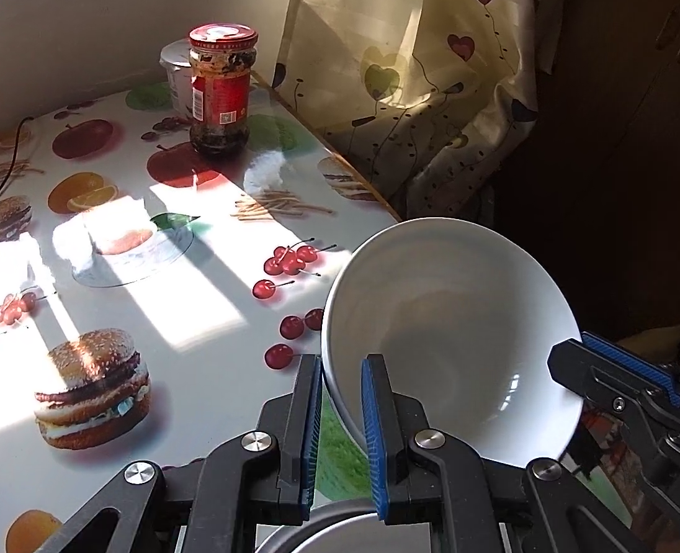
Q1. Determine the distance from the surface at <322, 469> to the surface at <256, 283>.
(a) 7.0 centimeters
(b) 31.7 centimeters
(c) 14.9 centimeters
A1. c

Q2. Compute the depth of the surface at <322, 469> in camera coordinates.
(a) 4.7 centimeters
(b) 13.2 centimeters
(c) 22.1 centimeters
(d) 7.8 centimeters
A2. c

Q3. Where along the depth axis is the surface at <256, 283>, counting from the camera?
(a) 54.8 centimeters
(b) 29.6 centimeters
(c) 15.9 centimeters
(d) 101.7 centimeters
A3. b

